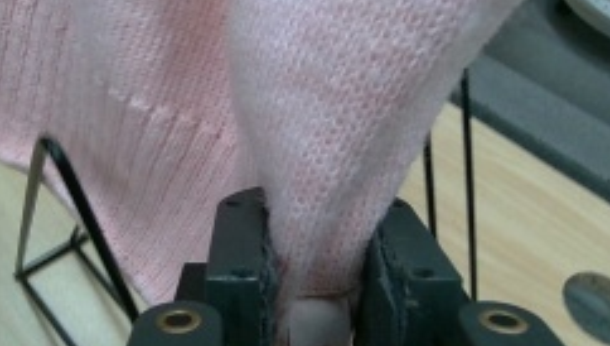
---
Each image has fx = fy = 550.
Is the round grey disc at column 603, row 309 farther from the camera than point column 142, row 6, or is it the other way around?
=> The round grey disc at column 603, row 309.
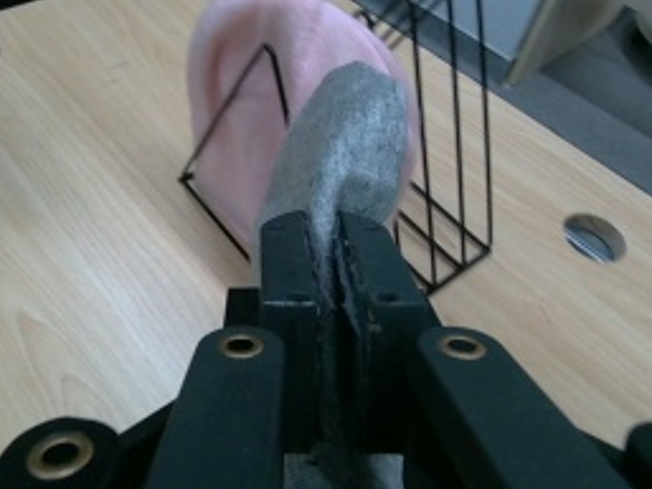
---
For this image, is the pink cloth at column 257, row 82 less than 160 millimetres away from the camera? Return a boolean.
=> False
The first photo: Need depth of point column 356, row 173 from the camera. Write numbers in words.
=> Eighty-four millimetres.
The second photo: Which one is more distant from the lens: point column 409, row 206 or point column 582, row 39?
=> Point column 582, row 39.
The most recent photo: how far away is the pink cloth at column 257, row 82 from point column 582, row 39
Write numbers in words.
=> One thousand seven hundred eighty-seven millimetres.
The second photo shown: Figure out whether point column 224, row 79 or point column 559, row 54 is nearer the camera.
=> Point column 224, row 79.
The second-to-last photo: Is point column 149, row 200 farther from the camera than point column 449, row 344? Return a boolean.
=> True
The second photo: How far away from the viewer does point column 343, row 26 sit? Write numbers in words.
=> Two hundred fifty millimetres.
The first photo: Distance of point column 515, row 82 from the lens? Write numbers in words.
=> One thousand five hundred eighteen millimetres.
